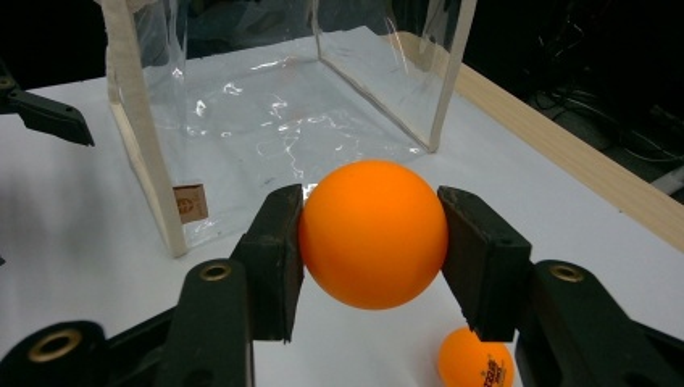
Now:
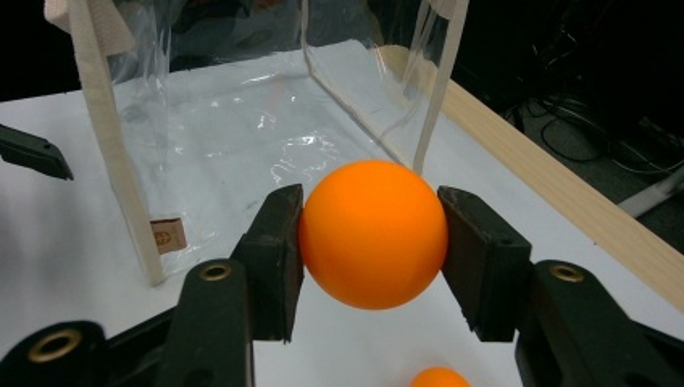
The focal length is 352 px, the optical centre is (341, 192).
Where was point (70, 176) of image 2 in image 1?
[91, 142]
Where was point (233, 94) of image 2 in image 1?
[246, 78]
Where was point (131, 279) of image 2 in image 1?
[153, 252]
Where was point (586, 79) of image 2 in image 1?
[594, 70]
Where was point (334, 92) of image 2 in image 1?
[347, 74]
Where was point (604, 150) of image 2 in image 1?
[615, 140]
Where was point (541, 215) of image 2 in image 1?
[562, 186]
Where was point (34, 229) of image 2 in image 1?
[57, 207]
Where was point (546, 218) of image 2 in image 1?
[568, 189]
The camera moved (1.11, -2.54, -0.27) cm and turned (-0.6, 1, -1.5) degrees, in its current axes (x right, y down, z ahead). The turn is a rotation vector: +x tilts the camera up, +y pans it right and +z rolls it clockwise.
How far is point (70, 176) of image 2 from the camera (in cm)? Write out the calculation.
Same point in image 1: (91, 142)
Lens distortion: small
With the camera's turn undone = (91, 142) rotated by (0.6, -1, 1.5) degrees = (83, 131)
Parallax in y = 131 - 176 = -45 px
Pixels from centre = 131 - 192 = -61 px
Depth = (focal length * move down - pixels from centre * move ahead) / parallax = (352 * (-2.54) - (-61) * (-0.27)) / (-45) = (-894.08 - 16.47) / (-45) = -910.55 / (-45) = 20.2 cm
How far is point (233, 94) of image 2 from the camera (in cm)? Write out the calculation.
Same point in image 1: (246, 78)
Lens distortion: small
With the camera's turn undone = (246, 78) rotated by (0.6, -1, 1.5) degrees = (242, 71)
Parallax in y = 71 - 94 = -23 px
Pixels from centre = 71 - 192 = -121 px
Depth = (focal length * move down - pixels from centre * move ahead) / parallax = (352 * (-2.54) - (-121) * (-0.27)) / (-23) = (-894.08 - 32.67) / (-23) = -926.75 / (-23) = 40.3 cm
